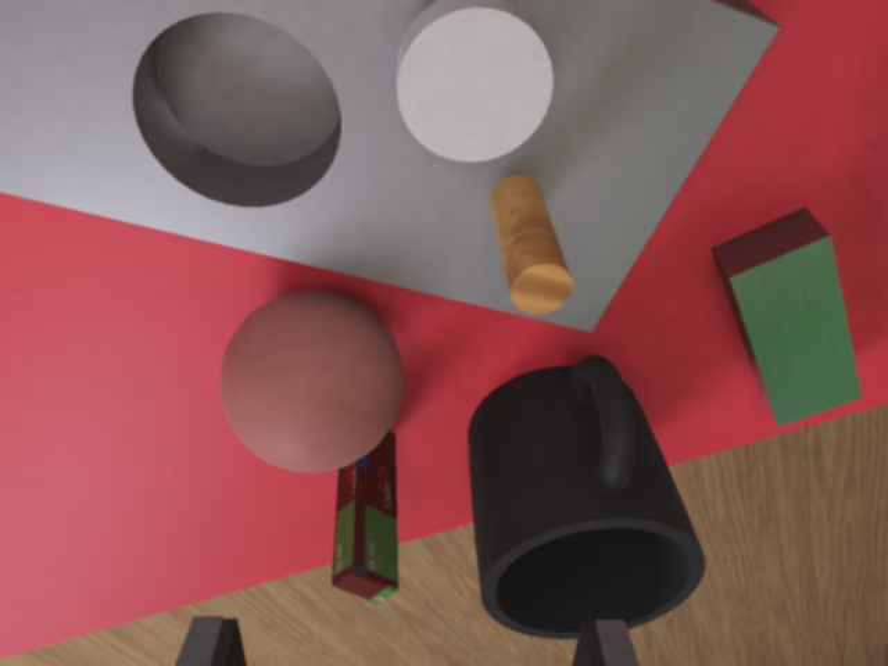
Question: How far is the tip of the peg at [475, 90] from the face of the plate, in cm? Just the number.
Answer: 1.2

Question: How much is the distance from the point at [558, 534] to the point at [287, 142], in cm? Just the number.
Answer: 14.0

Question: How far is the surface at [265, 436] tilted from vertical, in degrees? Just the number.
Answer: 67

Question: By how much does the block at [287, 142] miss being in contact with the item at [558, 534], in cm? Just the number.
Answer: 1.0

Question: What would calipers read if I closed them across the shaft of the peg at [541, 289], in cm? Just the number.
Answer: 1.4

